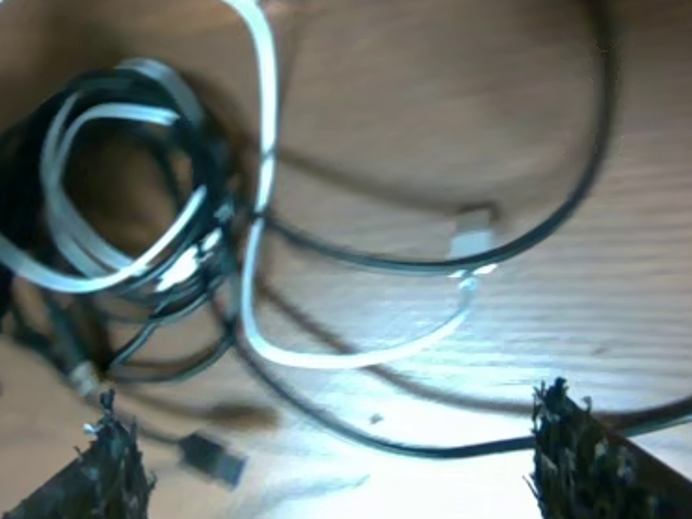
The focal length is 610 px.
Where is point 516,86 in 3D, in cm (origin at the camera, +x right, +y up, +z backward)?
(5.6, 5.8, -20.2)

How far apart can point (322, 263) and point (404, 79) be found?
2.92 inches

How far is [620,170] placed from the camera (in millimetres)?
196

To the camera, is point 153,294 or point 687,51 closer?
point 687,51

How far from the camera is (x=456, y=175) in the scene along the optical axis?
21.2cm

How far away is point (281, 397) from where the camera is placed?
9.70 inches

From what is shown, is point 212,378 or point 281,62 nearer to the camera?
point 281,62

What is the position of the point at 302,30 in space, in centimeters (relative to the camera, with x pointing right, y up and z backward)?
(-1.6, 8.5, -22.2)

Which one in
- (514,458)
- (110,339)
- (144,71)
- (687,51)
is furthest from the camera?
(110,339)

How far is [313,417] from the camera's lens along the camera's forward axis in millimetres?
243

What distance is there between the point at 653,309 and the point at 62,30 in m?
0.259

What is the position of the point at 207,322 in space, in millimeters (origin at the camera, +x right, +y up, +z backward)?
(-59, -27, -253)

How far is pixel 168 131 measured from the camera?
244 mm

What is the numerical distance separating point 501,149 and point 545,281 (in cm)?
4.7

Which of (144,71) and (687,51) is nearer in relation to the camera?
(687,51)

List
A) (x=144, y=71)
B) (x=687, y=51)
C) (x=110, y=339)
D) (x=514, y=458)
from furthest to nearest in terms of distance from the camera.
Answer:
1. (x=110, y=339)
2. (x=144, y=71)
3. (x=514, y=458)
4. (x=687, y=51)

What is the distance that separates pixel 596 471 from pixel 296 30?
191mm

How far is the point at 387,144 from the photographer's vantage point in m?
0.218

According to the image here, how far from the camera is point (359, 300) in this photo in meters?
0.230

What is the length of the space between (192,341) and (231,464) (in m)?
0.056

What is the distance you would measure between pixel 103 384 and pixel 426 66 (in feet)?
0.656

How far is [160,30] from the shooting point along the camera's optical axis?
0.791 feet

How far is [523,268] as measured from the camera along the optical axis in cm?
20.9
